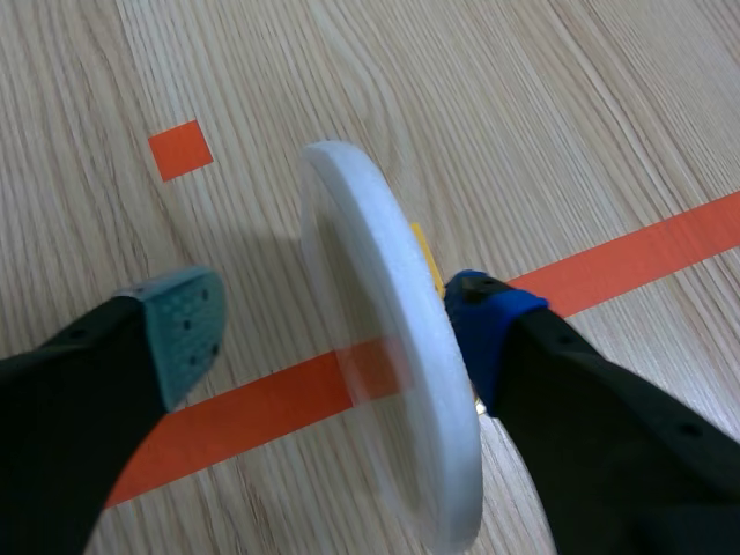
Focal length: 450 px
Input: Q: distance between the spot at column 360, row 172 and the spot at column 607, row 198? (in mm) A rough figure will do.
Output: 144 millimetres
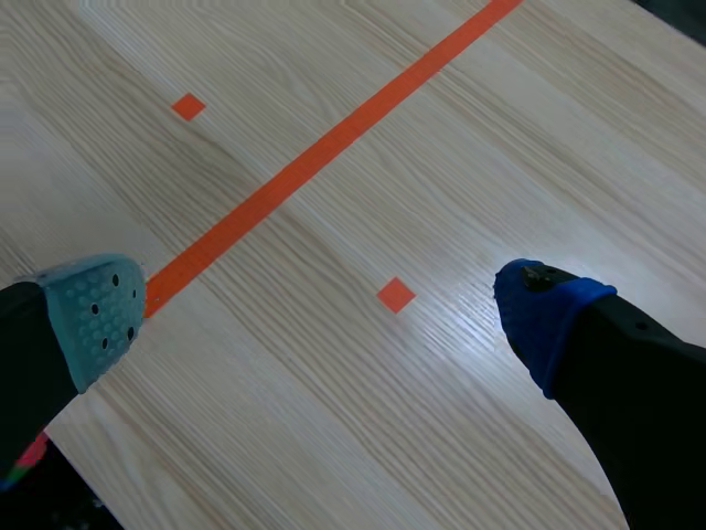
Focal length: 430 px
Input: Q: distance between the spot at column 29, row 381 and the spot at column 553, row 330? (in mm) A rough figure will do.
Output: 103 millimetres
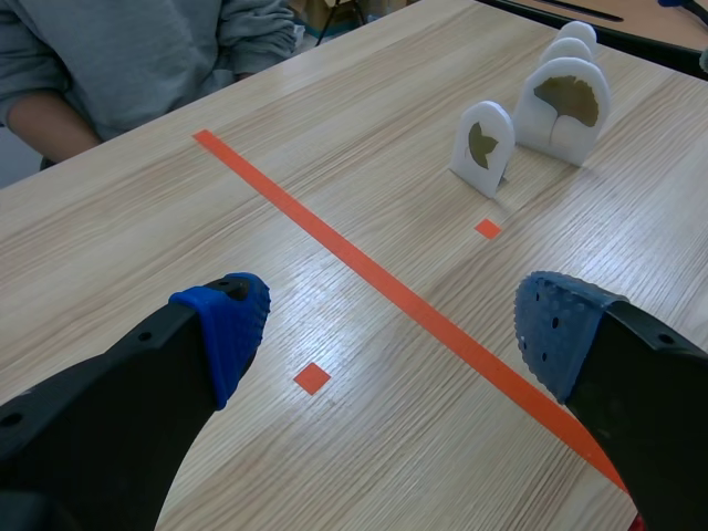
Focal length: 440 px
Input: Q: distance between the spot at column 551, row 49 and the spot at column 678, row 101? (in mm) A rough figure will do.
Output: 208 millimetres
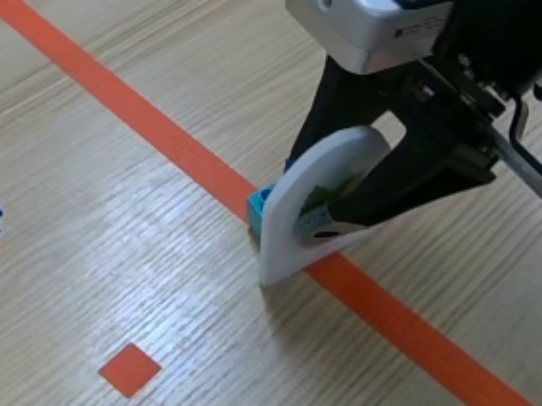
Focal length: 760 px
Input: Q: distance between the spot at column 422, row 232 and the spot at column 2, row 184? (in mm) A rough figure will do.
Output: 217 millimetres
